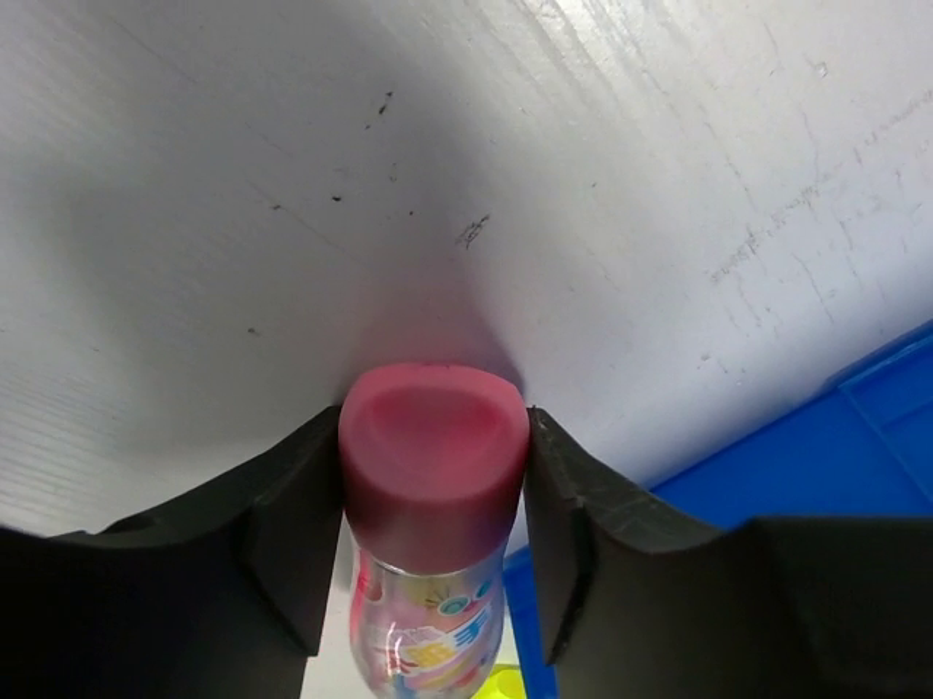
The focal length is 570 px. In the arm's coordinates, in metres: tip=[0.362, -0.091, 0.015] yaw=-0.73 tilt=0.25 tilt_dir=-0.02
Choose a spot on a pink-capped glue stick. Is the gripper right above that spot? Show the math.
Pink-capped glue stick: pixel (433, 452)
Spot straight below the gripper: (434, 419)
Gap right in the image ≈ -0.004 m
Gap up in the image ≈ 0.017 m, ignoring height (the point only appears below the landing spot because of the viewpoint)
Image right, in the arm's axes = (cos(yaw), sin(yaw)) = (cos(-0.73), sin(-0.73)) = (0.745, -0.667)
Image up, in the arm's axes = (-sin(yaw), cos(yaw)) = (0.667, 0.745)
Move = gap right × image right + gap up × image up = -0.004 × (0.745, -0.667) + 0.017 × (0.667, 0.745) = (0.008, 0.015) m
Target = tip + move = (0.362, -0.091) + (0.008, 0.015) = (0.370, -0.076) m
Distance to move = √(0.008² + 0.015²) = 0.017 m
Lined up (within 0.02 m)? 0.017 < 0.02, so yes
